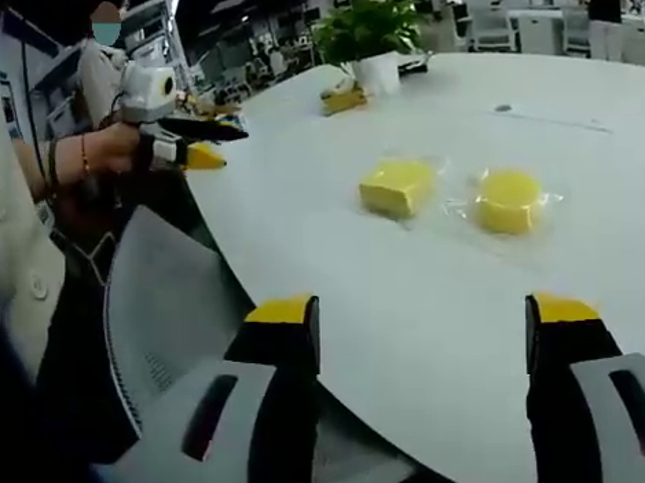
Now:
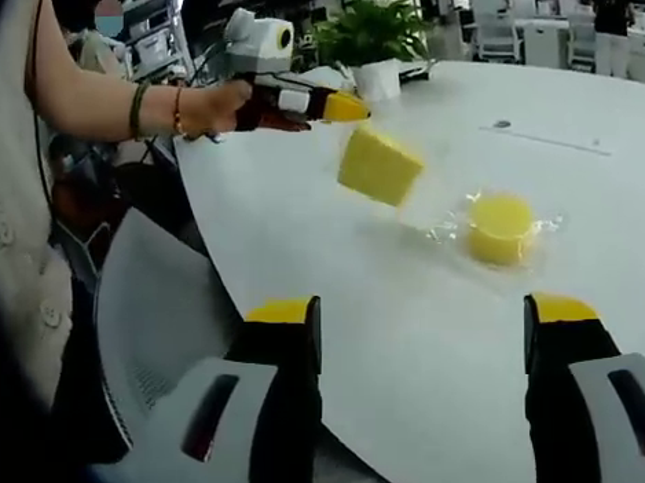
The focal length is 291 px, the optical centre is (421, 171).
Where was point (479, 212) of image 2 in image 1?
[487, 187]
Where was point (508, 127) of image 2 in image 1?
[509, 110]
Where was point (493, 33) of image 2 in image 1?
[487, 25]
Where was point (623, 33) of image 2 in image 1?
[617, 20]
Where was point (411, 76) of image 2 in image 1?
[410, 68]
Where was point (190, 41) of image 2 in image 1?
[186, 49]
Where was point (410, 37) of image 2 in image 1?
[407, 30]
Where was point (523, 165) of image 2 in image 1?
[525, 145]
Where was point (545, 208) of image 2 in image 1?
[550, 182]
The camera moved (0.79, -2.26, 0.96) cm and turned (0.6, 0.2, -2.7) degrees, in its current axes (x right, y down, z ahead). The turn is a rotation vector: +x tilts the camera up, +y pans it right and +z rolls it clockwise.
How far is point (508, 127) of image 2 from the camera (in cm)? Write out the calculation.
Same point in image 1: (509, 110)
Lens distortion: small
With the camera's turn undone = (509, 110) rotated by (-0.6, -0.2, 2.7) degrees = (510, 117)
Shift in y = 117 − 127 = -10 px
Pixels from centre = 117 − 171 = -54 px
Depth = (focal length × move down − pixels from centre × move ahead) ÷ shift = (291 × (-2.26) − (-54) × 0.96) ÷ (-10) = (-657.66 − (-51.84)) ÷ (-10) = -605.82 ÷ (-10) = 60.6 cm
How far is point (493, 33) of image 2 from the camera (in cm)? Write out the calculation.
Same point in image 1: (487, 25)
Lens distortion: too large to triangulate
Depth ≈ 319.9 cm
